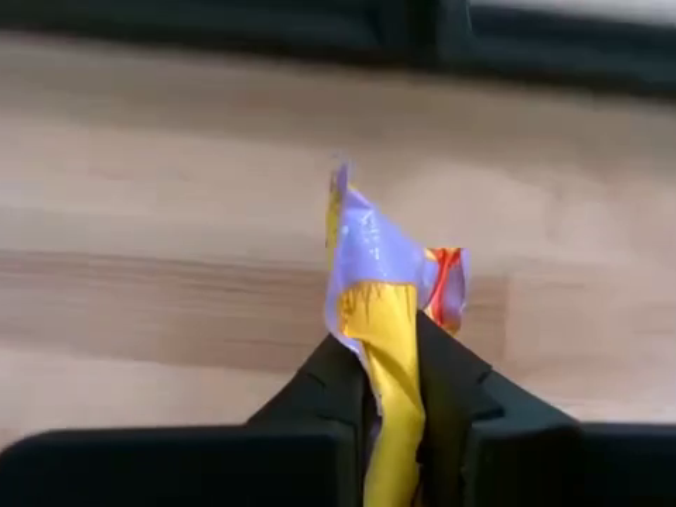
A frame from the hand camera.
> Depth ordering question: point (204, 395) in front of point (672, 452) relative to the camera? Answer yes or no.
no
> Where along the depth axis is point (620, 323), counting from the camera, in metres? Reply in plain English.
I'd say 0.143 m.
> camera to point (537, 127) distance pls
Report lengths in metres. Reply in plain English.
Its depth is about 0.142 m.
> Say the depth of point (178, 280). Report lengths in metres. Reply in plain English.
Looks like 0.138 m.
